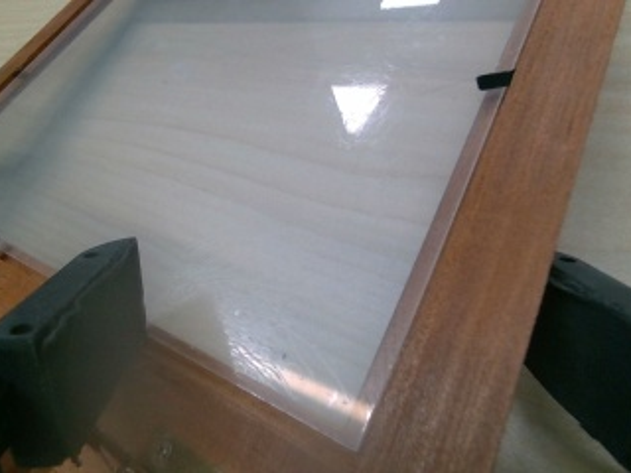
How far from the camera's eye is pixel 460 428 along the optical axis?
0.210 feet

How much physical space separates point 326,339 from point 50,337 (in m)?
0.082

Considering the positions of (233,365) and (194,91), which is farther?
(194,91)

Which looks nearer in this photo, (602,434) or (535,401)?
(602,434)

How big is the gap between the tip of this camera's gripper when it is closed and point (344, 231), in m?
0.032

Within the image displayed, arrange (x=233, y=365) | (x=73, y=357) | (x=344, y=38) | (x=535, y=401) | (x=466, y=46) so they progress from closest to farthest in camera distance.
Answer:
(x=73, y=357) → (x=535, y=401) → (x=233, y=365) → (x=466, y=46) → (x=344, y=38)

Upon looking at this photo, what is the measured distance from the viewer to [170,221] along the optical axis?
0.171 m

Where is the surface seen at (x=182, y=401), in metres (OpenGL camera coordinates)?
(-0.025, -0.031, -0.080)

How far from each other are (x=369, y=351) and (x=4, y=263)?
0.107 meters

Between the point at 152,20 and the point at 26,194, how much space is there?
0.124 metres

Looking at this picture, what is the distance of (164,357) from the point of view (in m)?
0.087

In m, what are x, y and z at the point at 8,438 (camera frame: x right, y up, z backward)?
(-0.045, -0.030, -0.059)

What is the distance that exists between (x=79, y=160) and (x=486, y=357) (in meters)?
0.212

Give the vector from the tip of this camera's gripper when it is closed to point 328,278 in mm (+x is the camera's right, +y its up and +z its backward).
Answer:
(3, -7, -25)

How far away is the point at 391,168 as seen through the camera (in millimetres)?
148

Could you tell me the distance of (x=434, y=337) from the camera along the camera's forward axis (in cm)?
7.2

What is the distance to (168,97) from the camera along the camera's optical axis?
0.681 feet

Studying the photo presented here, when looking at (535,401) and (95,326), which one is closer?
(95,326)

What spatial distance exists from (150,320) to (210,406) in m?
0.085

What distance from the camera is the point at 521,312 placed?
0.228 feet

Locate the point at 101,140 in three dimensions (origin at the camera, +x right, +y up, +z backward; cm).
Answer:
(-10.9, 4.9, -21.1)

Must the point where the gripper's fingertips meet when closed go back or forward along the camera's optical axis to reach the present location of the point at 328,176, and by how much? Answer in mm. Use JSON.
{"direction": "forward", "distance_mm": 42}

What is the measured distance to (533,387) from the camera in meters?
0.100

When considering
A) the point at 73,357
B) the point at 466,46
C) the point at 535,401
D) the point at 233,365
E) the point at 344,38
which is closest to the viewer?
the point at 73,357

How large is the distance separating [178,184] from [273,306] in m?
0.075

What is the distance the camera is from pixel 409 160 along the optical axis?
0.147 m

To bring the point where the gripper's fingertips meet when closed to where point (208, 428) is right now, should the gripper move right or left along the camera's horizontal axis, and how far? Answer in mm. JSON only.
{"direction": "left", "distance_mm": 20}
